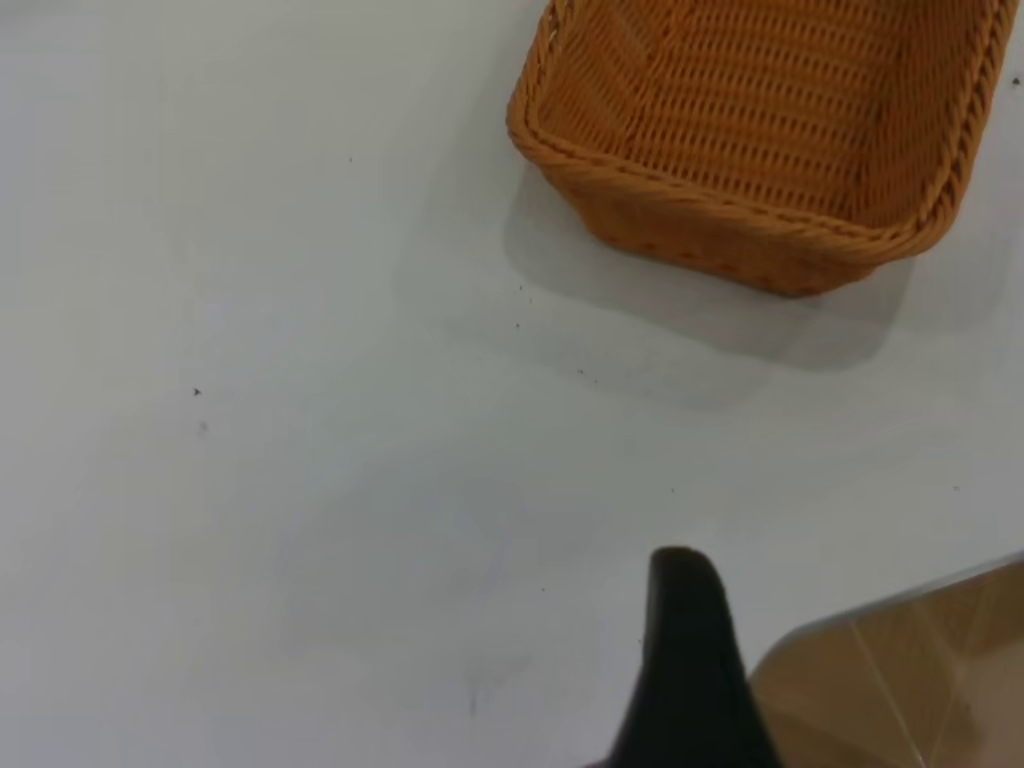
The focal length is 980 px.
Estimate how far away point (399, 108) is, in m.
0.577
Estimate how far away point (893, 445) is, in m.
0.458
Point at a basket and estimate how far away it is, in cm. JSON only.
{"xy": [773, 144], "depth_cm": 52.8}
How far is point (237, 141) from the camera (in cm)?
57.3
